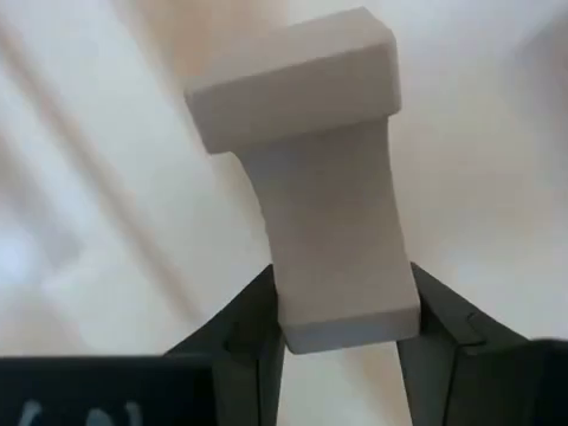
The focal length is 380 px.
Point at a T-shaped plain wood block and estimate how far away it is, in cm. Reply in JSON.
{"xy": [311, 191], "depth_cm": 8.3}
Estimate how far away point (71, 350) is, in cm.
15.6
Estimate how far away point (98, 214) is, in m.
0.135
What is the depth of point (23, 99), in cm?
12.6
